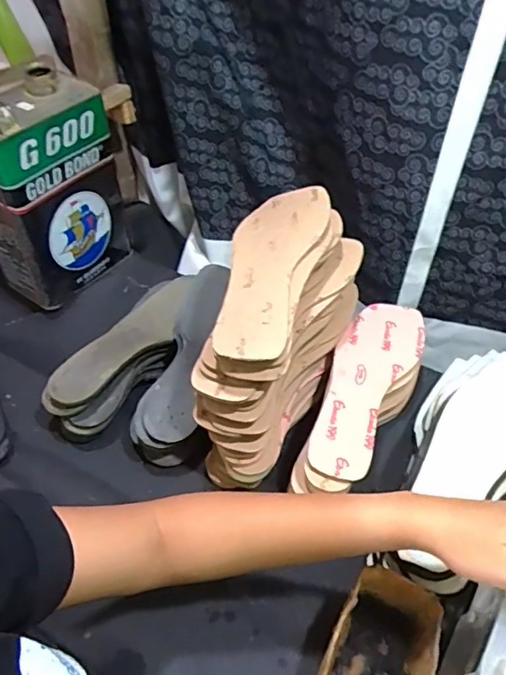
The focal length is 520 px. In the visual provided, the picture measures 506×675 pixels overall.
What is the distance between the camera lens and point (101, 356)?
0.564 m

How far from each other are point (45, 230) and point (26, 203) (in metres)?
0.042

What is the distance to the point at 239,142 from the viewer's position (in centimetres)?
77.5

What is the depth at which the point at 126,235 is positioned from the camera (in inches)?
35.12

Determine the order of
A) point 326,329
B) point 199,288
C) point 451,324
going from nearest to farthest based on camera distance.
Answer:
point 326,329, point 199,288, point 451,324

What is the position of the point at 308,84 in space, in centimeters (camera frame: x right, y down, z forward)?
(7.6, -34.5, 73.8)

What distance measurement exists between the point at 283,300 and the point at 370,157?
31.7 cm

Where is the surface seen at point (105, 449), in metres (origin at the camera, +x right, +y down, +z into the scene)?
(-0.161, 0.122, 0.558)

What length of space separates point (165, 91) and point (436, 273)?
1.478ft

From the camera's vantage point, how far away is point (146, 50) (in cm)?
76.8

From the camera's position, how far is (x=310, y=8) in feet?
2.118

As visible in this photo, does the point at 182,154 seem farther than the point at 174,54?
Yes

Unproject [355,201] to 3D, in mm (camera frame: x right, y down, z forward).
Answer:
(139, -184, 725)

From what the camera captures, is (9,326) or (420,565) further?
(9,326)

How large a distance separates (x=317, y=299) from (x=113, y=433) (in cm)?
26.5

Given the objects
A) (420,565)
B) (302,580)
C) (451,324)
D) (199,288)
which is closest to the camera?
(420,565)

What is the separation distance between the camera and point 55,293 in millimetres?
691

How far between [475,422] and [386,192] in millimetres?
314

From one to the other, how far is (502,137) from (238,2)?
390mm

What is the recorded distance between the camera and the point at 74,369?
1.791 feet

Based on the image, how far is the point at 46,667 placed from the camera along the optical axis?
0.244 m

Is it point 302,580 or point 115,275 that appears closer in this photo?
point 302,580

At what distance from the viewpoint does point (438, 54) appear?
57.0cm
